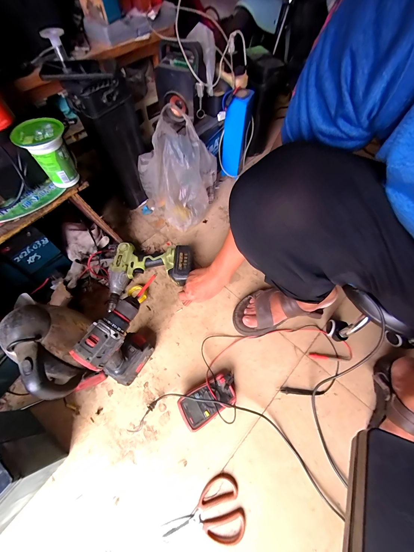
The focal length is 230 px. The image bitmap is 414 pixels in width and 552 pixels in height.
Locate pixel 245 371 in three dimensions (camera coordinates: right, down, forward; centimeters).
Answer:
(10.2, 25.2, 60.0)

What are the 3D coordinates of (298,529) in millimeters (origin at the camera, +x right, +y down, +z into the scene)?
(187, 516, 463)

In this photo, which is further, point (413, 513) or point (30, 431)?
point (30, 431)

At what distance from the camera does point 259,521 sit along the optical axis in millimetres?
466

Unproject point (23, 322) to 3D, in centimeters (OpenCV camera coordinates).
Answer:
(-34.0, 8.6, 42.2)

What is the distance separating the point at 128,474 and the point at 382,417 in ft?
1.94

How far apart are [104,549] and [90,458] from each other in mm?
155

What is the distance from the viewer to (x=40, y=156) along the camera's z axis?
0.42m

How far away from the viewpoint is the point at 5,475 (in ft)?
1.21

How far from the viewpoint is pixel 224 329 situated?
64.3 centimetres

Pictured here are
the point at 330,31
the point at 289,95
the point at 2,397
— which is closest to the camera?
the point at 330,31

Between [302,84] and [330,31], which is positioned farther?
[302,84]

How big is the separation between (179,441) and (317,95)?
663 mm

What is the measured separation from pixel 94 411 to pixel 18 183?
53.0 cm

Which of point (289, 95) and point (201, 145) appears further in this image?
point (289, 95)

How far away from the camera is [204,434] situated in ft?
1.75

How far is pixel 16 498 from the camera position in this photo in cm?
45.3

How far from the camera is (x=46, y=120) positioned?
437 mm

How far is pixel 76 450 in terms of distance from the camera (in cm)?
51.9

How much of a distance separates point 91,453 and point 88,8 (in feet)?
3.59

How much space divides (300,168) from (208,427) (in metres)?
0.57

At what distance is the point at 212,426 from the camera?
541 millimetres

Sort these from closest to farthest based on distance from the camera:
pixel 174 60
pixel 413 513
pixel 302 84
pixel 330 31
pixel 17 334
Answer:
1. pixel 413 513
2. pixel 330 31
3. pixel 302 84
4. pixel 17 334
5. pixel 174 60
